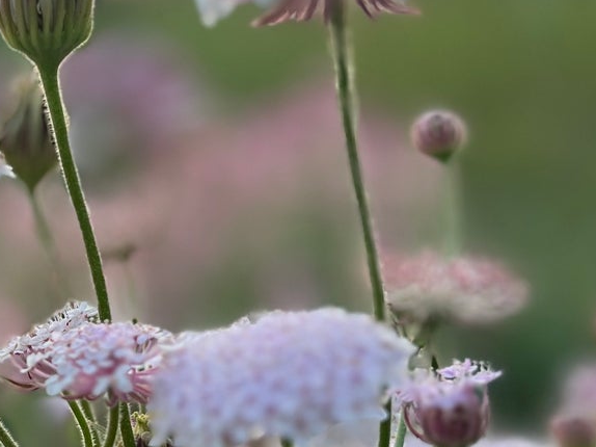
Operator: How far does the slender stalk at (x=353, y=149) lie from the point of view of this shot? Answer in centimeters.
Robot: 43.8
